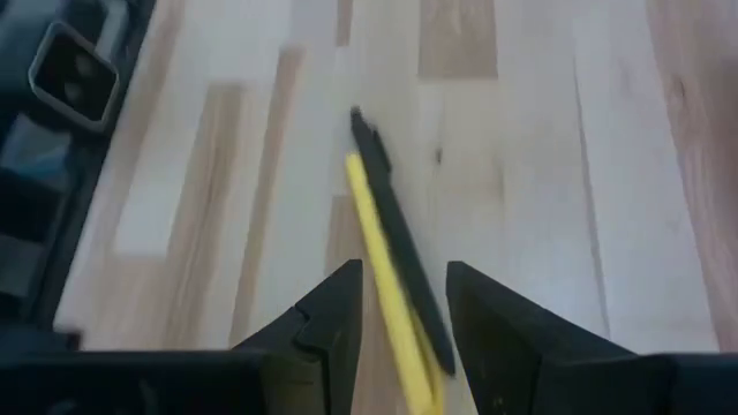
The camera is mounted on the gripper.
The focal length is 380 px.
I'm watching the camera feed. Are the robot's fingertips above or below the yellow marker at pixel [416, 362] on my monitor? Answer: Above
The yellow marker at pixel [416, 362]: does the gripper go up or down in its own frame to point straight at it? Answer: Down
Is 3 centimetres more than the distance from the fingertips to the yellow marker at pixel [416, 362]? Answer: No
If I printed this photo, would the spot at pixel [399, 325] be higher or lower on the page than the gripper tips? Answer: Lower
